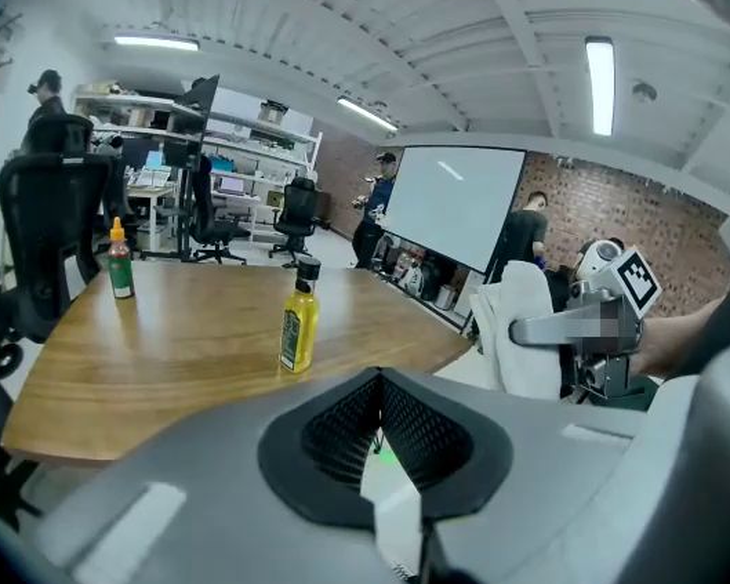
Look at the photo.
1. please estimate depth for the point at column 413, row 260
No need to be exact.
It's 309 cm away.
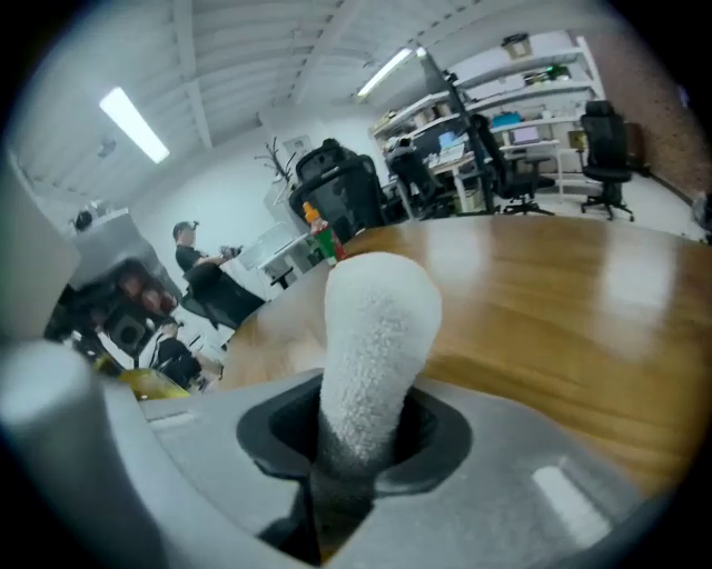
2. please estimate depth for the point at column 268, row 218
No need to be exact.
It's 226 cm away.
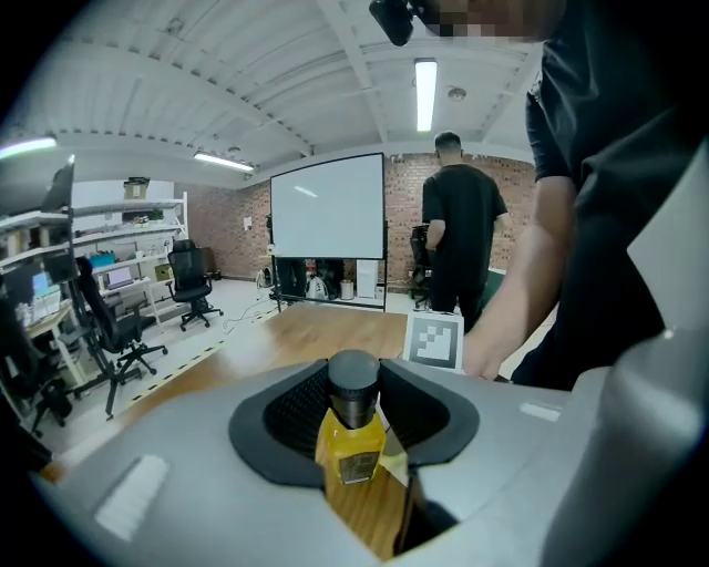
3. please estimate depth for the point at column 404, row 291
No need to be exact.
It's 294 cm away.
